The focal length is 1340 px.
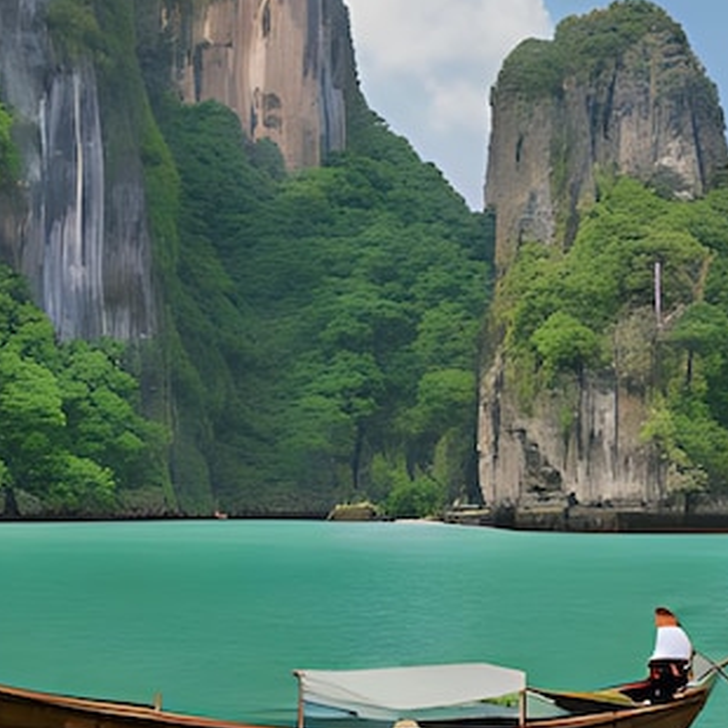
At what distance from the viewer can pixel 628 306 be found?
70.0 meters

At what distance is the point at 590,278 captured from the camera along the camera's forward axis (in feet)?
238

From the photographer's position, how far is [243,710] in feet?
44.6

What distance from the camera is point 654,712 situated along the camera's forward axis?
11776mm

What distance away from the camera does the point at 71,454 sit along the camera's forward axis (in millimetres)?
70346

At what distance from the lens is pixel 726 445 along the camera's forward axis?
2504 inches

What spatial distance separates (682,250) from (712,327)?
19.4ft

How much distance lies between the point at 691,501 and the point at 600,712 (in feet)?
179

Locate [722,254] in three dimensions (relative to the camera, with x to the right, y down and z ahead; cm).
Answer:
(1949, -594, 7209)

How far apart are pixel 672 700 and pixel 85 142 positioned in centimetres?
7273

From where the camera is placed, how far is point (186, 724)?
9.63 m

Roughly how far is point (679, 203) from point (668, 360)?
556 inches

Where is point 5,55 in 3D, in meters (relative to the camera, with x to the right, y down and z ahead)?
(-20.28, -17.52, 76.45)

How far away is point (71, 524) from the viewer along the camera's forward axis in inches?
2547

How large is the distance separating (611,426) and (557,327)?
644cm

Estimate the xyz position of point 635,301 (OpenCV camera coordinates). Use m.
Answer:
(14.27, -3.27, 69.85)

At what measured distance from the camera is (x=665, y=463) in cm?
6453

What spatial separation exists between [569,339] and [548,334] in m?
1.44
